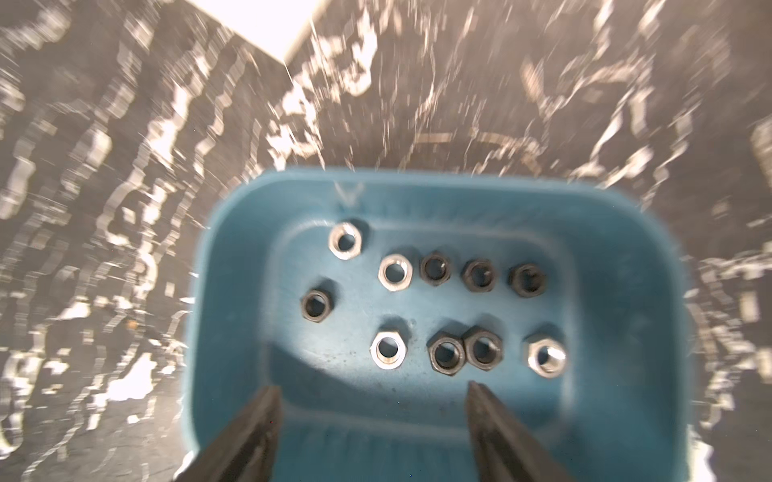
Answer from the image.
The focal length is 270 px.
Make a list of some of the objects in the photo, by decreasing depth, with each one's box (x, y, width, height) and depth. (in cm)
- blue plastic bin: [184, 169, 505, 313]; 20.1 cm
- metal hex nut: [300, 289, 33, 34]; 19.9 cm
- metal hex nut: [328, 222, 34, 38]; 19.7 cm
- metal hex nut: [378, 253, 35, 39]; 19.1 cm
- metal hex nut: [419, 251, 33, 35]; 18.9 cm
- metal hex nut: [370, 331, 37, 39]; 18.9 cm
- metal hex nut: [462, 259, 35, 33]; 18.8 cm
- metal hex nut: [508, 263, 39, 35]; 18.8 cm
- metal hex nut: [524, 335, 43, 43]; 18.4 cm
- metal hex nut: [427, 332, 39, 44]; 18.3 cm
- metal hex nut: [464, 327, 39, 44]; 18.2 cm

